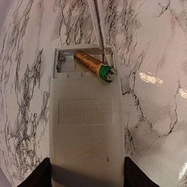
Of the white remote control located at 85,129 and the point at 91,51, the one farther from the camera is the point at 91,51.
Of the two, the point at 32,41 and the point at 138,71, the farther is the point at 32,41.
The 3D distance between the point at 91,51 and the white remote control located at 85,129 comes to 6.6cm.
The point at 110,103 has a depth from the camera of 9.1cm.
